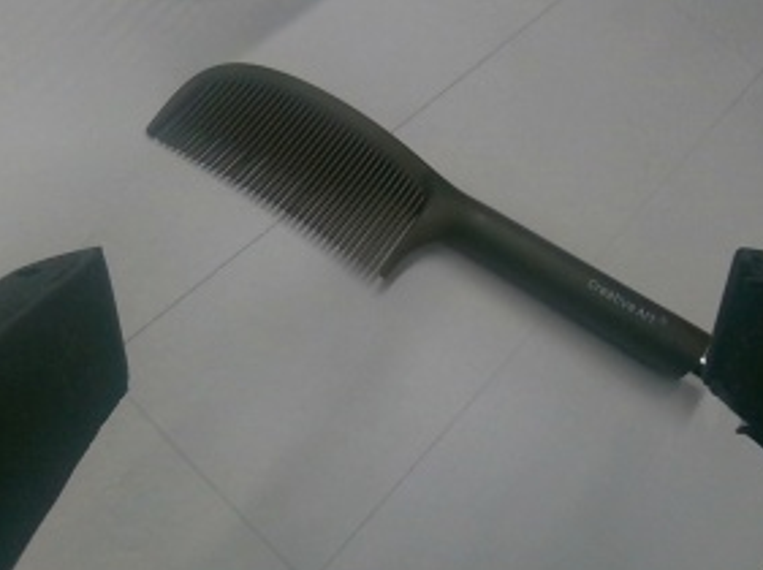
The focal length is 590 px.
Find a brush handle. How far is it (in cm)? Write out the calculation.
Position in the image: (628, 318)
Edge pixels: (562, 313), (590, 266)
Size in pixels = √((590 − 562)² + (313 − 266)²) = 55 px
Actual size ≈ 1.8 cm
Depth = focal length × actual size ÷ size in pixels = 590 × 1.8 ÷ 55 = 19.3 cm
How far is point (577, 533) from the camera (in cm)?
18.4
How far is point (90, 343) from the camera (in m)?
0.08
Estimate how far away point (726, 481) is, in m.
0.20
